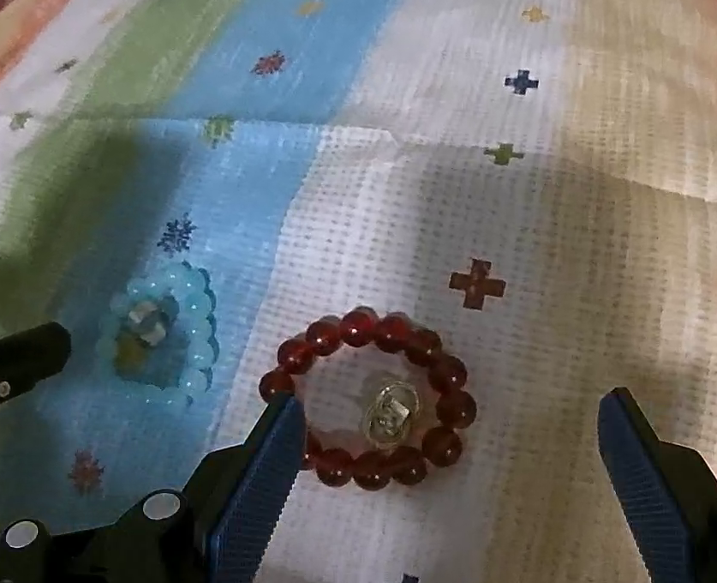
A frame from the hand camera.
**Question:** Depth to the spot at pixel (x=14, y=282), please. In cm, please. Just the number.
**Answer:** 24.9

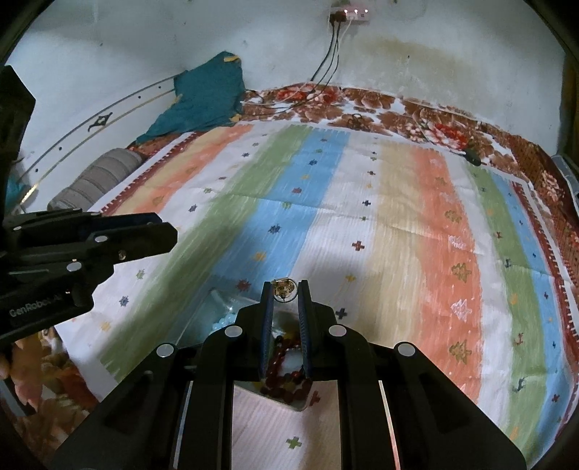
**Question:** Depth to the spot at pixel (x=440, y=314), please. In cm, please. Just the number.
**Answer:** 24.6

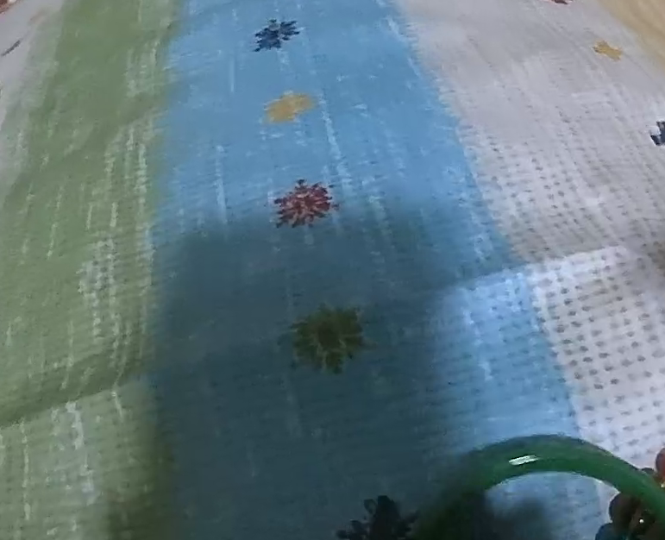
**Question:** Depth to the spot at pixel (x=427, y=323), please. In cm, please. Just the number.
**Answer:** 14.6

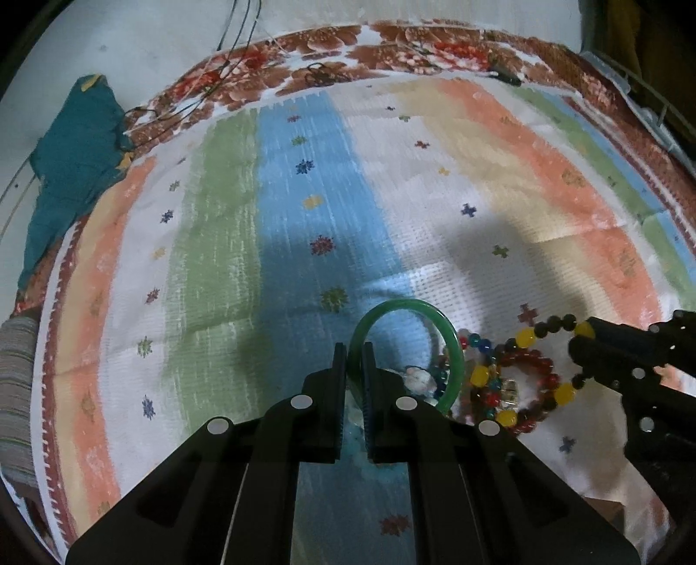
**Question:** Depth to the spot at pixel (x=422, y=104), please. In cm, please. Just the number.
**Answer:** 33.5

